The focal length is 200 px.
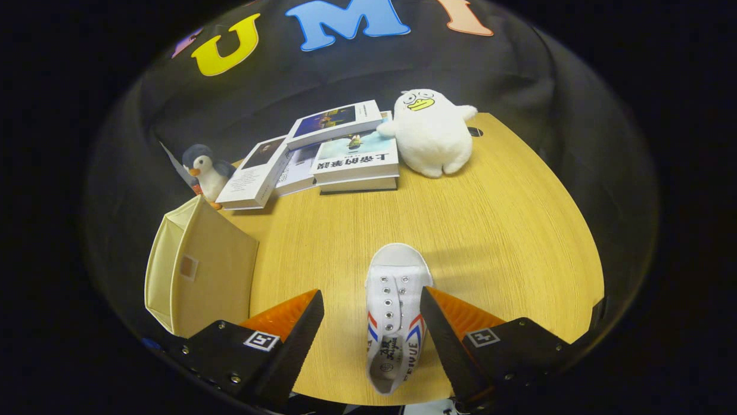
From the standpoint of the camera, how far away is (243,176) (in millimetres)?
431

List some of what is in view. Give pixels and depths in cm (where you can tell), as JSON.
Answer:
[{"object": "beige storage box", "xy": [204, 275]}, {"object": "penguin toy", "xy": [203, 169]}, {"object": "white plush duck", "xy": [431, 132], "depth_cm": 30.2}, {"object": "desk", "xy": [508, 233], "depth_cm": 25.7}, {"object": "white shoe", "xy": [395, 316], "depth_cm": 18.0}]

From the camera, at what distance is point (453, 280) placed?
0.238 m

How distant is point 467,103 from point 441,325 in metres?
0.750

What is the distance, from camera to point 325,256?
313mm

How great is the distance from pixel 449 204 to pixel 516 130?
0.560 m

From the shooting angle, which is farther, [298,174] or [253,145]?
[253,145]

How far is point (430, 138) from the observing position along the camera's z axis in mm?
307

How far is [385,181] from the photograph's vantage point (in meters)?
0.356

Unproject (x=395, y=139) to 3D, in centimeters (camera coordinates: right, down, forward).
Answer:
(5.3, -15.4, 36.3)

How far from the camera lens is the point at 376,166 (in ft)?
1.077

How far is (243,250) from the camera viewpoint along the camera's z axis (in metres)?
0.309

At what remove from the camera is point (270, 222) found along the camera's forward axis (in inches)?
15.57

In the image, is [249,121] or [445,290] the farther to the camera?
[249,121]

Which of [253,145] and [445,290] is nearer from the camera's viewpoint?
[445,290]

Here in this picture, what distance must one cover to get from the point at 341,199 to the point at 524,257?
0.355m

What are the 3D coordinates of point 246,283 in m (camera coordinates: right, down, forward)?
(-0.230, 0.160, 0.289)

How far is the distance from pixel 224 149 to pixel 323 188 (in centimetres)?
71.2
